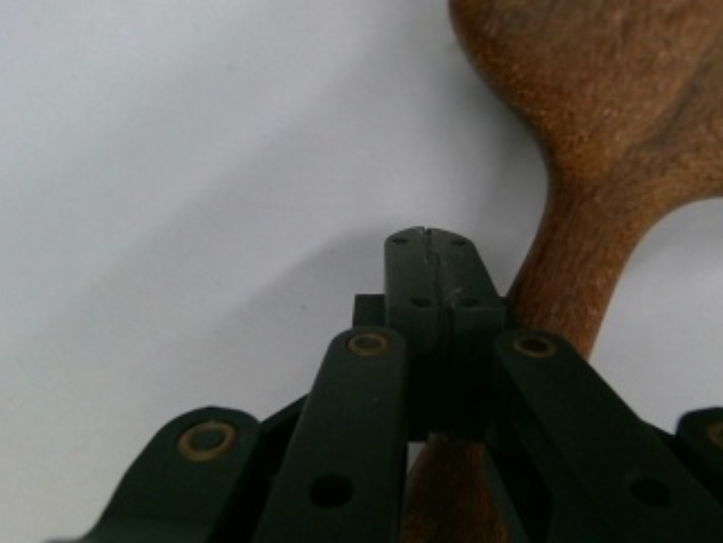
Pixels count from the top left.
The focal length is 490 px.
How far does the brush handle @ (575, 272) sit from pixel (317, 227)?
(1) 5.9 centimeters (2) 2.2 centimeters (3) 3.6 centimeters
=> 1
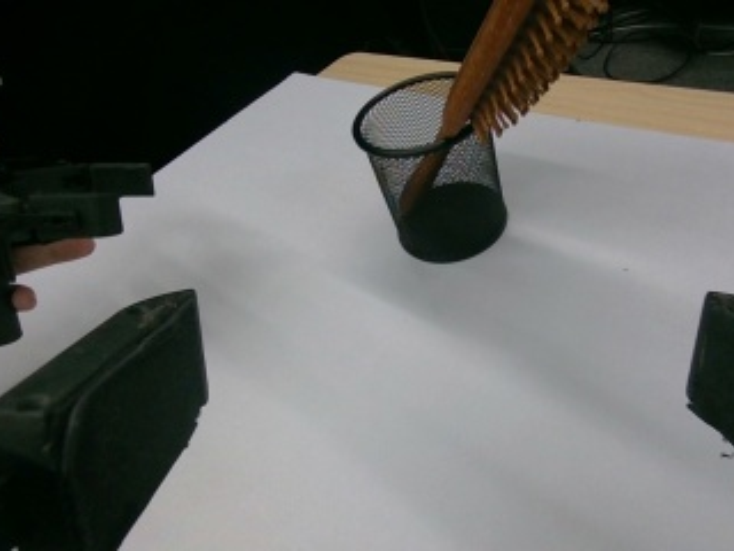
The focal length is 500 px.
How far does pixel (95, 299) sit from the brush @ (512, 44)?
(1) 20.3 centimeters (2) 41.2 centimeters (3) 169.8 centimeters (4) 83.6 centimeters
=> 2
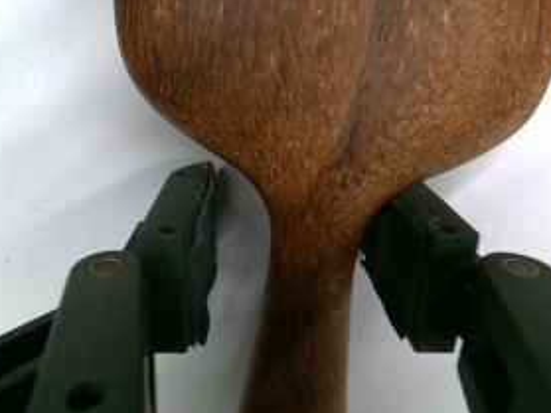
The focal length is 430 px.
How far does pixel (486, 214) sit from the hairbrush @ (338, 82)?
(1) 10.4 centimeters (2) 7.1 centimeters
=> 2
